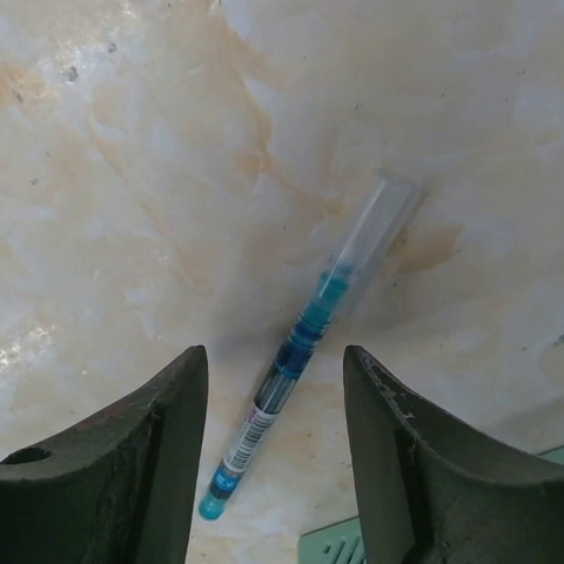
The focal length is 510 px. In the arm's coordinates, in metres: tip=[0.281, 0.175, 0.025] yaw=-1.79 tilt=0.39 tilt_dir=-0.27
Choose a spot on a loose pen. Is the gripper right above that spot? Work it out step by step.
Loose pen: at (321, 295)
Going straight down, the gripper lands at: (275, 345)
Error right in the picture ≈ 0.012 m
Error up in the picture ≈ 0.018 m
Picture right, in the arm's axes = (cos(yaw), sin(yaw)) = (cos(-1.79), sin(-1.79)) = (-0.217, -0.976)
Picture up, in the arm's axes = (-sin(yaw), cos(yaw)) = (0.976, -0.217)
Move = error right * picture right + error up * picture up = 0.012 * (-0.217, -0.976) + 0.018 * (0.976, -0.217) = (0.015, -0.016) m
New position = tip + move = (0.281, 0.175) + (0.015, -0.016) = (0.296, 0.159) m
Distance to move = sqrt(0.015^2 + (-0.016)^2) = 0.022 m
Lined up (within 0.02 m)? 0.022 >= 0.02, so no
